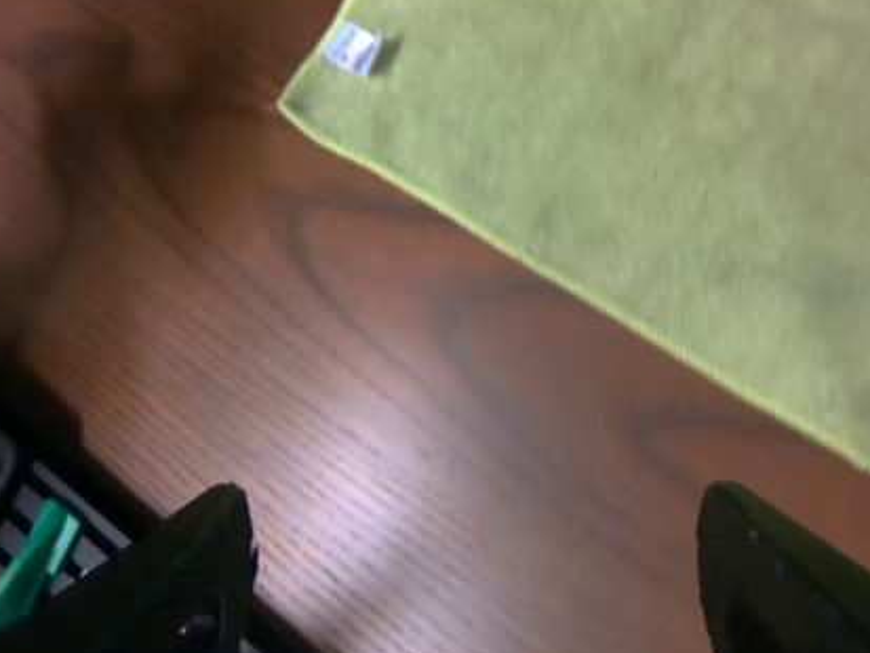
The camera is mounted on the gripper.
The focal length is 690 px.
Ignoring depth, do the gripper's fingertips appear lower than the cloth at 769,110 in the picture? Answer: Yes
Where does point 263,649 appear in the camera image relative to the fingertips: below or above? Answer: Below
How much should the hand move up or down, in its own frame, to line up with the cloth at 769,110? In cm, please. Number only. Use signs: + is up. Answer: 2.1
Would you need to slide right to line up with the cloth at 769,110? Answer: Yes
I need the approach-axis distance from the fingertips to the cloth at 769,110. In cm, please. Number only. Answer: 20.8
